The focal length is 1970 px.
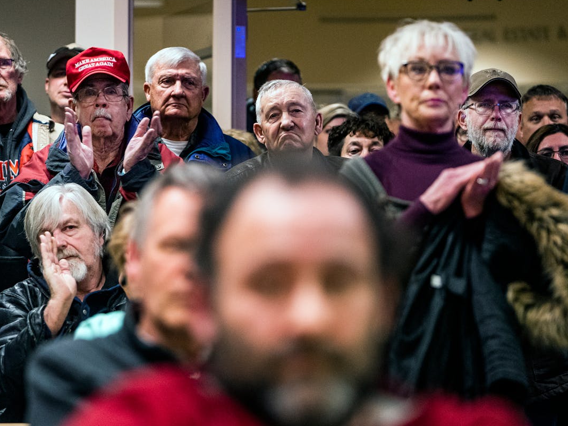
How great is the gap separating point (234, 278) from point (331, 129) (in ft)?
25.0

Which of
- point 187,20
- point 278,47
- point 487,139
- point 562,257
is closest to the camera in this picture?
point 562,257

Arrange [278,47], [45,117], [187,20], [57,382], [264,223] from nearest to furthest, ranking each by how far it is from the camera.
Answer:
[264,223] < [57,382] < [45,117] < [187,20] < [278,47]

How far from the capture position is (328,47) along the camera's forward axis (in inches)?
753

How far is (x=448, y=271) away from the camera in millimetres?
4221

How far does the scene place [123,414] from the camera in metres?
2.12

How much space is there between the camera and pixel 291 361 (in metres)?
1.93

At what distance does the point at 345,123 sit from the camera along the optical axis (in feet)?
29.9

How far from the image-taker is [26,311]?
6.76 m

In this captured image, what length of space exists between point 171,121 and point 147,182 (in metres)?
1.21

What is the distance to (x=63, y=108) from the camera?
9.57m

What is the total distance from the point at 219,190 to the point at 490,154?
17.6ft

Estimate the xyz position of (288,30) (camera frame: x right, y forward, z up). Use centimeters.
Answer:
(4, 1745, 162)

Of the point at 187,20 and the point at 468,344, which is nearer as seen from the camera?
the point at 468,344

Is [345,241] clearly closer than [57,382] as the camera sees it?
Yes

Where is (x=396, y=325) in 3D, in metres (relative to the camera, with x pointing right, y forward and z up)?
(0.23, 4.03, -0.23)

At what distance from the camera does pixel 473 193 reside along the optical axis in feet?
13.8

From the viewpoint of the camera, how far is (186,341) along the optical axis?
327cm

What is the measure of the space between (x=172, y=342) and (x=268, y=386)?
1.32 m

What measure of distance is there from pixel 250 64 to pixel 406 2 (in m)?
2.37

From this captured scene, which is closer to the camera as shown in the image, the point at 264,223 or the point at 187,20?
the point at 264,223

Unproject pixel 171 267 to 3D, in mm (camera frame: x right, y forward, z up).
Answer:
(-179, 3149, -87)

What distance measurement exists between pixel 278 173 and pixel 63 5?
11091mm
